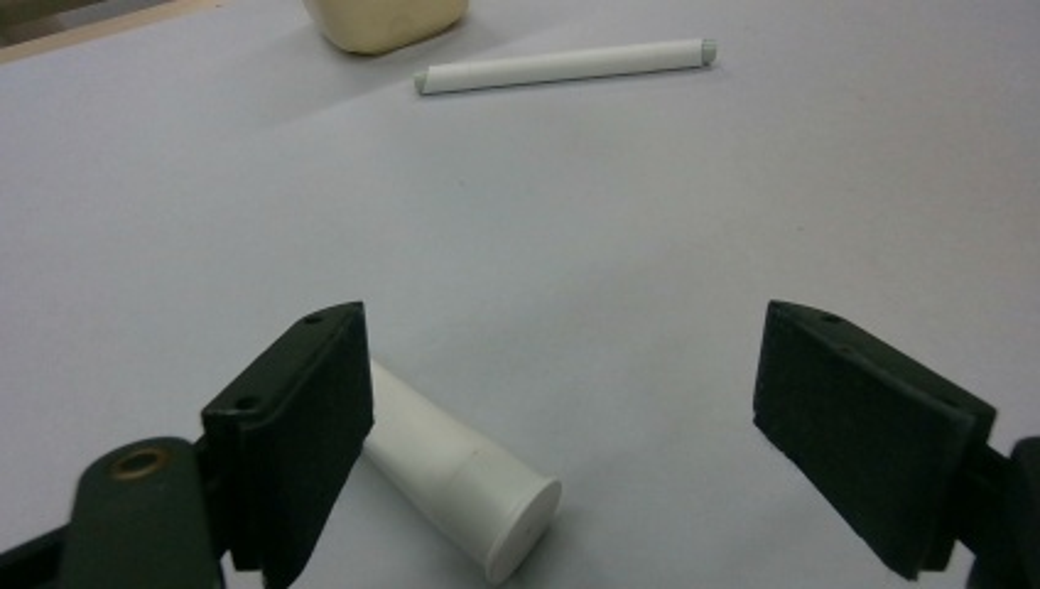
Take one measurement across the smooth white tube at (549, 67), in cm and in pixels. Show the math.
Actual span ≈ 14.8 cm
Opposite edges: (415, 81), (715, 51)
Span in the image = √((715 - 415)² + (81 - 51)²) = 301 px
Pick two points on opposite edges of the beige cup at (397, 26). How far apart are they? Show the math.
Actual span ≈ 7.0 cm
Opposite edges: (320, 26), (450, 26)
Span in the image = 450 - 320 = 130 px
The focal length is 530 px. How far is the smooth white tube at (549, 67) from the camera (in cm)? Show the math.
Depth = focal length · actual span / span in the image = 530 · 14.8 / 301 = 26.1 cm
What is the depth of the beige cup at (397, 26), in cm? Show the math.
Depth = focal length · actual span / span in the image = 530 · 7.0 / 130 = 28.5 cm
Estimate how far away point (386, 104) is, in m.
0.266
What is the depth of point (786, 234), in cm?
19.1
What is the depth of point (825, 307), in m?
0.171
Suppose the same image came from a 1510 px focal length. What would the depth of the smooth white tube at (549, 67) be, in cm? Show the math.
Depth = focal length · actual span / span in the image = 1510 · 14.8 / 301 = 74.2 cm
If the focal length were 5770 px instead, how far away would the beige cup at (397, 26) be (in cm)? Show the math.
Depth = focal length · actual span / span in the image = 5770 · 7.0 / 130 = 310.7 cm
